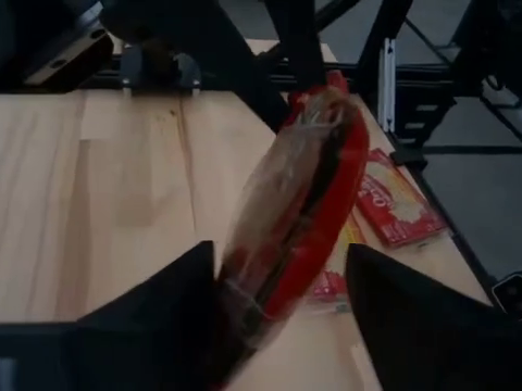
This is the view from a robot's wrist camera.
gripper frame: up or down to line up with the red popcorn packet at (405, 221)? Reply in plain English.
It's down.

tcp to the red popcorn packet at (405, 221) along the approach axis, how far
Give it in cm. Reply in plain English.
About 32.6 centimeters along the axis.

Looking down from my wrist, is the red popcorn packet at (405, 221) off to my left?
No

